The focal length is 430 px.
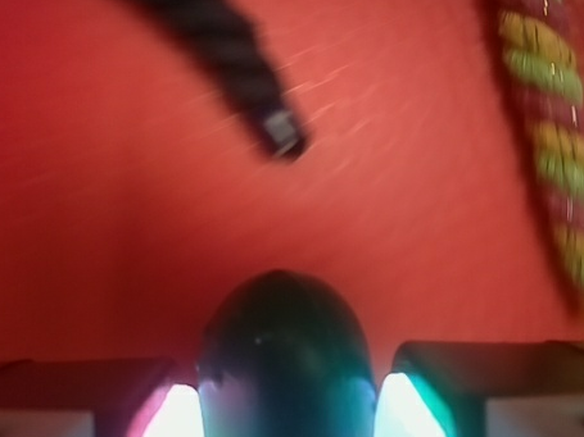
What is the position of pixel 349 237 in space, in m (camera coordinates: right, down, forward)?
(0.016, 0.005, 0.119)

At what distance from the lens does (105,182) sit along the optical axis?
0.10 meters

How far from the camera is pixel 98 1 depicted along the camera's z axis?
3.85 inches

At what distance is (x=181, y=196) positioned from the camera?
4.28 inches

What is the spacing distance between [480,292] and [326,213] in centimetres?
5.5

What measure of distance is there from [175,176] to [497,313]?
0.10 meters

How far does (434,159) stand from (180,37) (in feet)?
0.25

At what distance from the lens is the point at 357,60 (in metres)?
0.11

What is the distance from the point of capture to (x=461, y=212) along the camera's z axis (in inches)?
4.91

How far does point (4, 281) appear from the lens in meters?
0.10

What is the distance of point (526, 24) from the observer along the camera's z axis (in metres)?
0.12

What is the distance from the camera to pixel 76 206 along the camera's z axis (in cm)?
10.4

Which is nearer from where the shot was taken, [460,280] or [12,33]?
[12,33]

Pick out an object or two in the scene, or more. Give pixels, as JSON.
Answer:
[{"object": "pickle", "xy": [288, 401]}]

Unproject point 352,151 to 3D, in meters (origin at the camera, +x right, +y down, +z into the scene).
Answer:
(0.016, -0.018, 0.116)

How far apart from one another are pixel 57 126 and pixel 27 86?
1.2 cm
